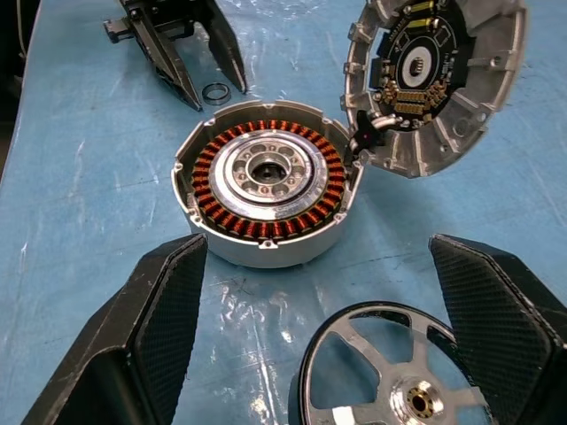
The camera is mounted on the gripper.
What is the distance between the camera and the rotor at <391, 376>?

The rotor at <391, 376> has a depth from the camera of 126 millimetres.

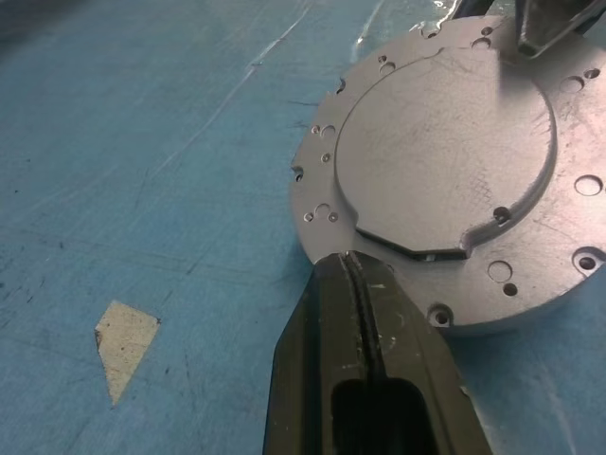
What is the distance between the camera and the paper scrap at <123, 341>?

The paper scrap at <123, 341> has a depth from the camera of 130 millimetres.

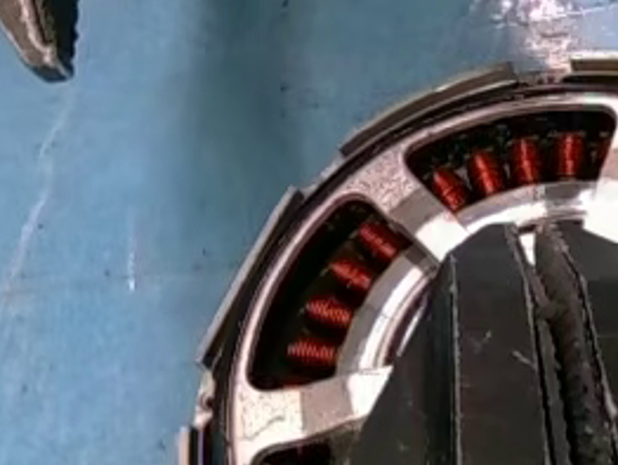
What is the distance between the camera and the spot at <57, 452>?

The spot at <57, 452> has a depth from the camera of 163 millimetres.

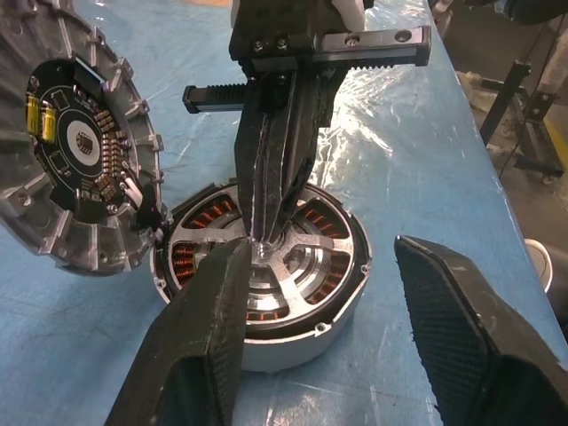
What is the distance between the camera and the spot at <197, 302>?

The spot at <197, 302> has a depth from the camera of 71 millimetres.

